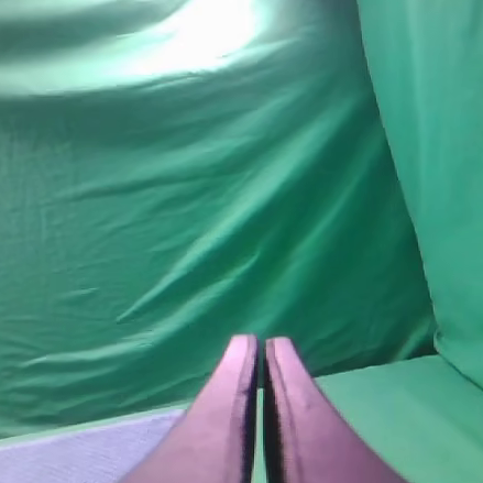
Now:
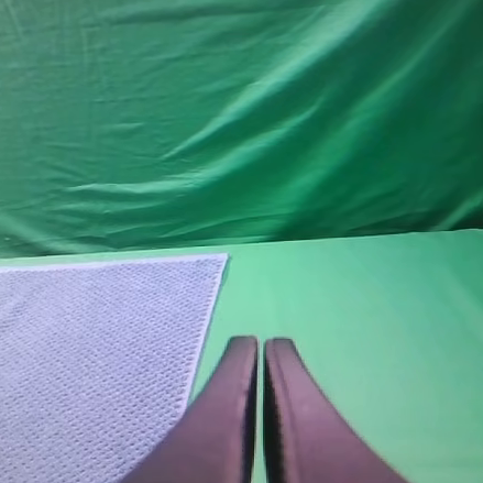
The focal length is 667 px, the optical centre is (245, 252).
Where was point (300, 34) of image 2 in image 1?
[235, 194]
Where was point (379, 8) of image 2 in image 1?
[299, 165]
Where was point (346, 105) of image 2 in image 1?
[283, 253]
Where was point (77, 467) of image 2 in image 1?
out of view
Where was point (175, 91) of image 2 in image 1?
[126, 255]
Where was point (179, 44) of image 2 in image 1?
[128, 211]
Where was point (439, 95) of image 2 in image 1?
[365, 236]
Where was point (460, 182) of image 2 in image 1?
[401, 318]
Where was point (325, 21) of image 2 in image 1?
[255, 181]
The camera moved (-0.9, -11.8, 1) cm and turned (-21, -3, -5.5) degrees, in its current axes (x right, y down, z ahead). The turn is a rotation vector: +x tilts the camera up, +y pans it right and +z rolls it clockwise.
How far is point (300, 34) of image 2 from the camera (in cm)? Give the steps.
Match in image 1: (235, 194)
Lens distortion: small
With the camera's turn undone = (235, 194) rotated by (21, 3, 5.5) degrees = (290, -72)
Disparity in y = -72 − 34 = -106 px
Pixels from centre = -72 − 252 = -324 px
Depth = (focal length × move down − pixels from centre × move ahead) ÷ disparity = (667 × (-11.8) − (-324) × 1) ÷ (-106) = (-7870.6 − (-324)) ÷ (-106) = -7546.6 ÷ (-106) = 71.2 cm
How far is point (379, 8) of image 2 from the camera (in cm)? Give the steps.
Match in image 1: (299, 165)
Lens distortion: small
With the camera's turn undone = (299, 165) rotated by (21, 3, 5.5) degrees = (366, -102)
Disparity in y = -102 − 8 = -110 px
Pixels from centre = -102 − 252 = -354 px
Depth = (focal length × move down − pixels from centre × move ahead) ÷ disparity = (667 × (-11.8) − (-354) × 1) ÷ (-110) = (-7870.6 − (-354)) ÷ (-110) = -7516.6 ÷ (-110) = 68.3 cm
